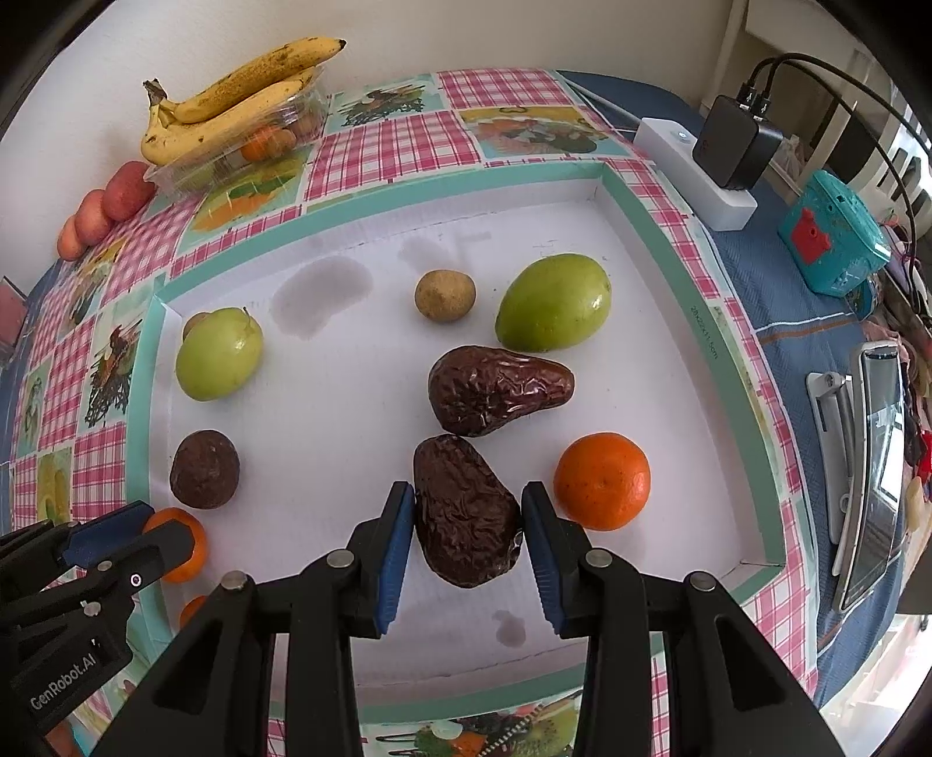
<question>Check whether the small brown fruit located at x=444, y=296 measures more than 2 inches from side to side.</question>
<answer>no</answer>
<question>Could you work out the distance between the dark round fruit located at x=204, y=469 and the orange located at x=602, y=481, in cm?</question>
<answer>approximately 15.4 centimetres</answer>
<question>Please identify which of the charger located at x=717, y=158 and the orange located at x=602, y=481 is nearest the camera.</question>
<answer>the orange</answer>
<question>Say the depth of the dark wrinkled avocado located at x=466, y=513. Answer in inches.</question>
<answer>approximately 4.3 inches</answer>
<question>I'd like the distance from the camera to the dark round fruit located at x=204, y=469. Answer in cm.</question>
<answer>approximately 11.8 centimetres</answer>
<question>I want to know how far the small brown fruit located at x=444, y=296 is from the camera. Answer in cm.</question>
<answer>approximately 14.6 centimetres</answer>
